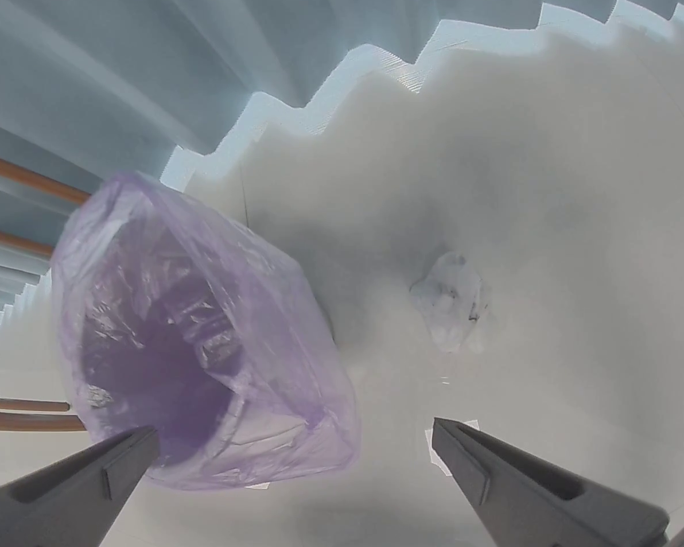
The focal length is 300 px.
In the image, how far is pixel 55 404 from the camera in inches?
20.07

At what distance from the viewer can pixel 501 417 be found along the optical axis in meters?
0.323

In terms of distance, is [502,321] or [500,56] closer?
[502,321]

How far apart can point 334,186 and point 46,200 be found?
65.2 cm

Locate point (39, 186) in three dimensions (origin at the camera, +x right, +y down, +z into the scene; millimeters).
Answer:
(-513, -159, 341)

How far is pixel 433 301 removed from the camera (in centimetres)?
34.0

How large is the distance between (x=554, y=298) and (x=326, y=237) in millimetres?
323

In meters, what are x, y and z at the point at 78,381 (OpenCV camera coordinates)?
(-0.253, 0.105, 0.208)

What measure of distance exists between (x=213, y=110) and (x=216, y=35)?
13.3 cm

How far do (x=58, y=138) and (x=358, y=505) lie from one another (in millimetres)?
747

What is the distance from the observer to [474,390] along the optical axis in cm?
34.0

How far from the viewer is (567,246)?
1.130 ft

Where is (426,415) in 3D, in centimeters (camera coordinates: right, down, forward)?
(11.0, 17.7, 34.9)

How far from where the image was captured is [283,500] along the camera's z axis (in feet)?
1.198

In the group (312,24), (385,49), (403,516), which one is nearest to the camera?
(403,516)

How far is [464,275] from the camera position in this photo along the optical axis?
11.33 inches

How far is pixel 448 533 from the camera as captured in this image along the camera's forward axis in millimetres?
298

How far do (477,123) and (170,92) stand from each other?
480 millimetres

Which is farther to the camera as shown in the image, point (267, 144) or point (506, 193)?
point (267, 144)

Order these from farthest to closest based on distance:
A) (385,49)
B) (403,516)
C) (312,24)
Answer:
(385,49)
(312,24)
(403,516)

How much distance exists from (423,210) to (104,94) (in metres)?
0.568

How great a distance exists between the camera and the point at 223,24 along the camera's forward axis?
33.1 cm

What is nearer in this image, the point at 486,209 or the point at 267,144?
the point at 486,209
